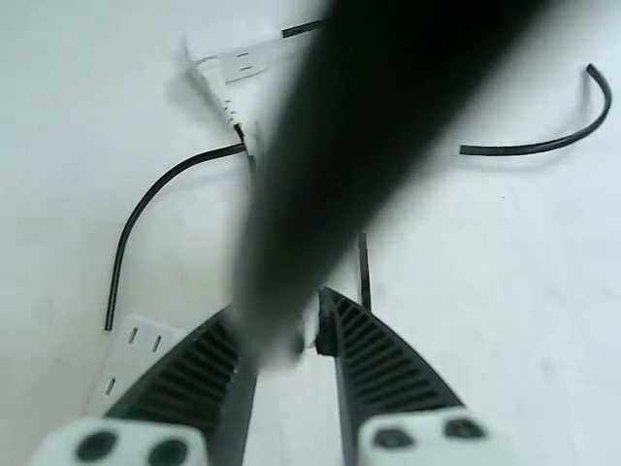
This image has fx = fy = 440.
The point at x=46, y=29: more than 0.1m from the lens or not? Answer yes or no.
yes
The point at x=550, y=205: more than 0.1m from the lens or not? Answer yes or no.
yes
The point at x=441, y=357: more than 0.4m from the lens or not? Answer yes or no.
no
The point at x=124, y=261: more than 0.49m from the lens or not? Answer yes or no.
no
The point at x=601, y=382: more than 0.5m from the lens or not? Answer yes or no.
no
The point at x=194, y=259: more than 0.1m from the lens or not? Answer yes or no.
yes
